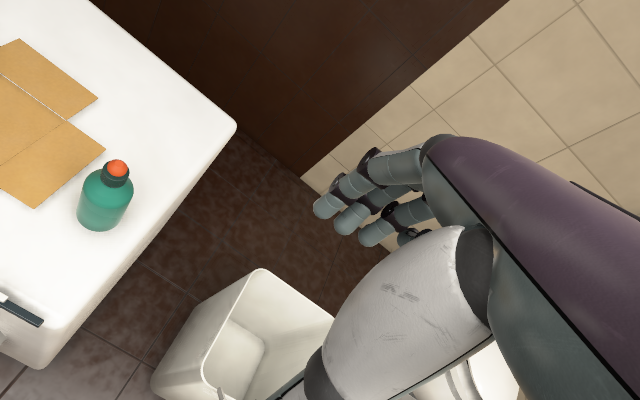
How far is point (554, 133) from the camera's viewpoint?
1.54 metres

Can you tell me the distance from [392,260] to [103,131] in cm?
85.1

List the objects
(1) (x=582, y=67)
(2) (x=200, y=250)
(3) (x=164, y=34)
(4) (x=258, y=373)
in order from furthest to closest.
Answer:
(3) (x=164, y=34) → (2) (x=200, y=250) → (4) (x=258, y=373) → (1) (x=582, y=67)

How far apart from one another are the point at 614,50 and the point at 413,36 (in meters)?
0.69

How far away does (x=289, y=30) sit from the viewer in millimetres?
1616

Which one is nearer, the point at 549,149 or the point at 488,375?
the point at 488,375

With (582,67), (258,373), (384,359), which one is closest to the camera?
(384,359)

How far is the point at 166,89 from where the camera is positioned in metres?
0.91

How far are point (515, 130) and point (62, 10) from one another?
1.63m

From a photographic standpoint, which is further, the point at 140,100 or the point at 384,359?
the point at 140,100

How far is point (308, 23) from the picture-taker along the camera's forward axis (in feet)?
5.14

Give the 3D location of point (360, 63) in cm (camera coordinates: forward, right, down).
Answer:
(161.2, 17.8, -60.1)

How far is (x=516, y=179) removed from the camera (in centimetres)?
8.5

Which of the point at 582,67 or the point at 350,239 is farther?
the point at 350,239

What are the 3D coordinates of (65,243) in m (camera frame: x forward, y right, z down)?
(0.652, -0.453, 0.077)

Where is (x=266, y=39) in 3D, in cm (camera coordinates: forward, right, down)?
(168.2, -24.6, -73.7)

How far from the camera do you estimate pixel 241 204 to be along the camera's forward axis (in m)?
1.92

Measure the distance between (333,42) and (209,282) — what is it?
1.19 metres

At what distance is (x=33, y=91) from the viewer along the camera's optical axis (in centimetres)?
72.1

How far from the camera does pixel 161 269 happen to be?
5.088ft

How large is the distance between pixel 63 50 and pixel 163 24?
116.5 cm

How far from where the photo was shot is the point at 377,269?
93mm

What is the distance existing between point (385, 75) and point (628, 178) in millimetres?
1130
